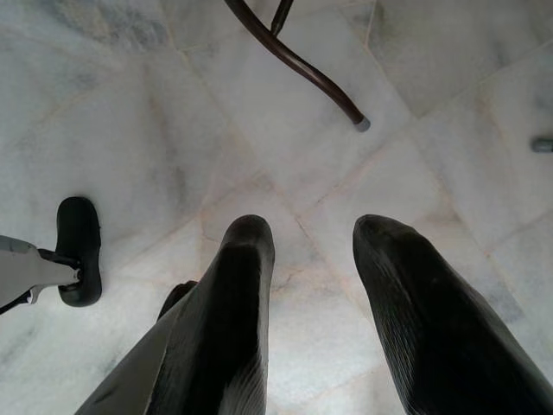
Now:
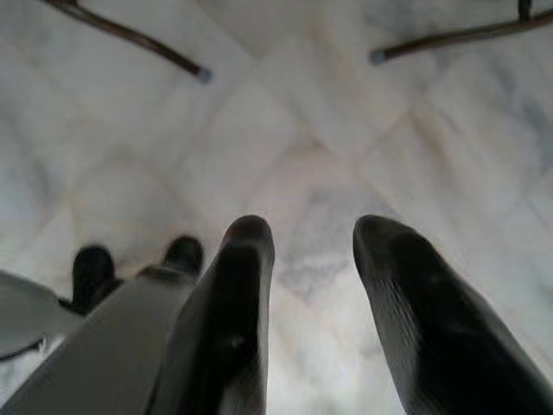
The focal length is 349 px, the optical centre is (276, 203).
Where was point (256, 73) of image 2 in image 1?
[412, 131]
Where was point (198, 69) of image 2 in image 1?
[362, 118]
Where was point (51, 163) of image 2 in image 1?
[192, 175]
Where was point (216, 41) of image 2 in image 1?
[380, 91]
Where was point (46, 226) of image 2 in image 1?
[173, 235]
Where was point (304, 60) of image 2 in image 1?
[462, 130]
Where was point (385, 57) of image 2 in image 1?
[550, 148]
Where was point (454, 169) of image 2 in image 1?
out of view
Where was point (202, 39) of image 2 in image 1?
[367, 85]
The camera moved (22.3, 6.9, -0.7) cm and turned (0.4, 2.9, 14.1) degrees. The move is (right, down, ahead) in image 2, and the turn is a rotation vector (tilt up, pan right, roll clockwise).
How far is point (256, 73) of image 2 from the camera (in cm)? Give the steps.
Same point in image 1: (412, 131)
Lens distortion: small
Corrected for the turn = (412, 131) rotated by (-0.4, -2.9, -14.1) degrees = (371, 106)
Disparity in x = 371 − 256 = 115 px
Pixels from centre = 371 − 276 = 95 px
Depth = (focal length × move right − pixels from centre × move ahead) ÷ disparity = (349 × 22.3 − 95 × (-0.7)) ÷ 115 = (7782.7 − (-66.5)) ÷ 115 = 7849.2 ÷ 115 = 68.3 cm
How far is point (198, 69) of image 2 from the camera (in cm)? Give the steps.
Same point in image 1: (362, 118)
Lens distortion: small
Corrected for the turn = (362, 118) rotated by (-0.4, -2.9, -14.1) degrees = (321, 105)
Disparity in x = 321 − 198 = 123 px
Pixels from centre = 321 − 276 = 45 px
Depth = (focal length × move right − pixels from centre × move ahead) ÷ disparity = (349 × 22.3 − 45 × (-0.7)) ÷ 123 = (7782.7 − (-31.5)) ÷ 123 = 7814.2 ÷ 123 = 63.5 cm
